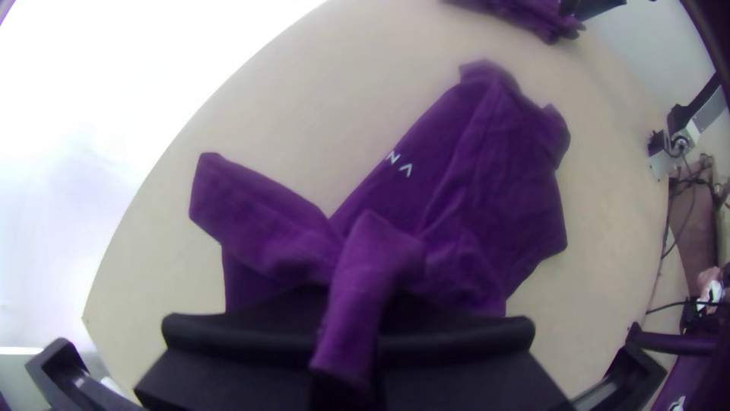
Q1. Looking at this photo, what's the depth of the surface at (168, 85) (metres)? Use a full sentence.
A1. Relative to the camera, the surface at (168, 85) sits at a depth of 0.343 m.

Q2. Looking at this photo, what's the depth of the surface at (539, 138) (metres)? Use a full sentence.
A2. Relative to the camera, the surface at (539, 138) sits at a depth of 0.209 m.

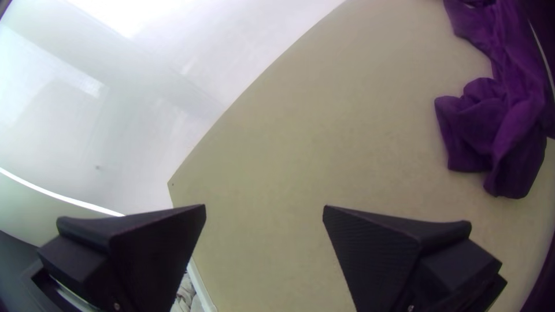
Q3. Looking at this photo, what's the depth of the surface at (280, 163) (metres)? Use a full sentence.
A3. Relative to the camera, the surface at (280, 163) sits at a depth of 0.331 m.

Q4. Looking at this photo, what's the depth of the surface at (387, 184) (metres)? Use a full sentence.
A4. Relative to the camera, the surface at (387, 184) sits at a depth of 0.226 m.

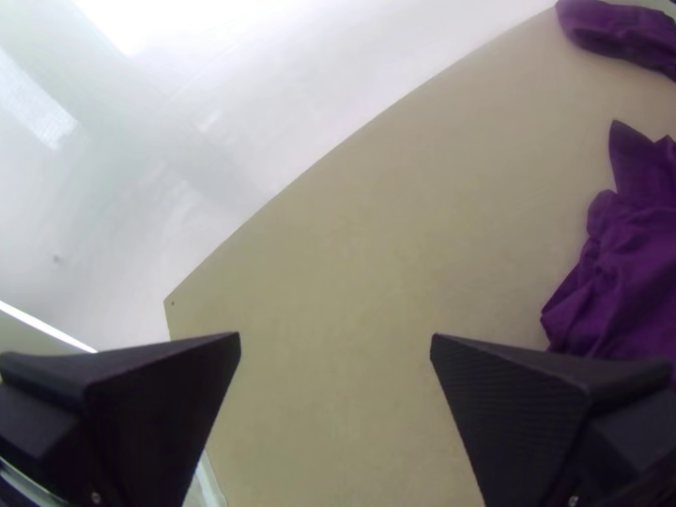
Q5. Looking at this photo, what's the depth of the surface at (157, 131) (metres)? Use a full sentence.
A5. Relative to the camera, the surface at (157, 131) sits at a depth of 0.451 m.

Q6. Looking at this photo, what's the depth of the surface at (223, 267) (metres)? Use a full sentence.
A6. Relative to the camera, the surface at (223, 267) sits at a depth of 0.477 m.

